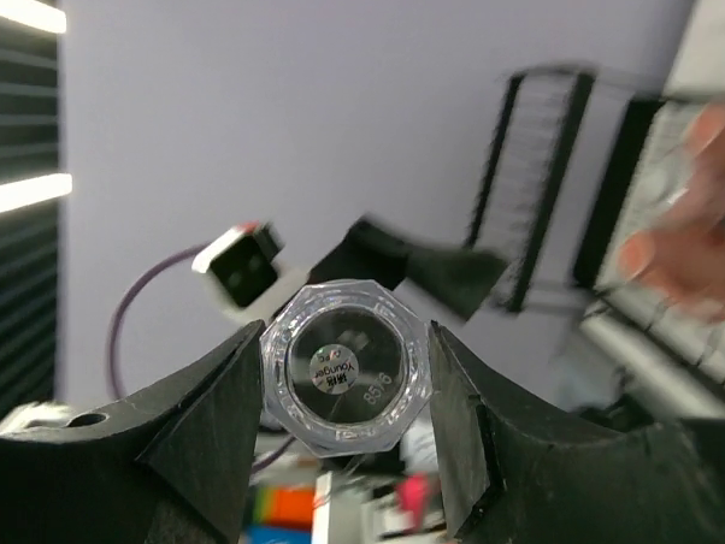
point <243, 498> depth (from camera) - 0.120 metres
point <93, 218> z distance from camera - 0.738 metres
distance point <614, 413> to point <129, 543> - 0.687 metres
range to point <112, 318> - 0.784 metres
